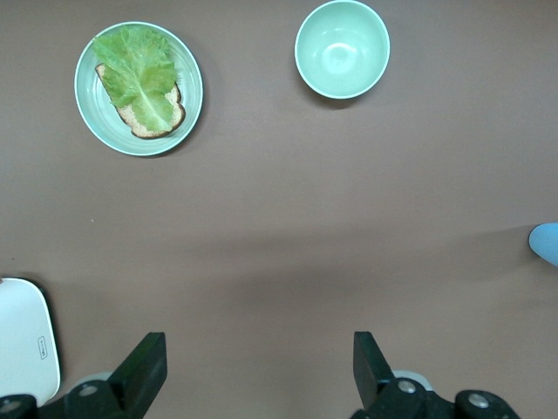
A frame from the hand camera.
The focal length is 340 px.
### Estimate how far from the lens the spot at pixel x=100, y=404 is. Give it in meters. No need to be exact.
Roughly 0.10 m.

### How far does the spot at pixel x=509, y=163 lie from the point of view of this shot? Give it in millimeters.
547 mm from the camera.

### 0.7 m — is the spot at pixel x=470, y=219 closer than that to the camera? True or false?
True.

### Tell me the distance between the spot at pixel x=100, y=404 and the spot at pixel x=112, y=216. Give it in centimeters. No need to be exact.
Roughly 53 cm in a straight line.

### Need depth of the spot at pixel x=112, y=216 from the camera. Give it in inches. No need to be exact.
22 in.

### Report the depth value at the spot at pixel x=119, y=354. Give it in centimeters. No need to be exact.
61 cm or so.

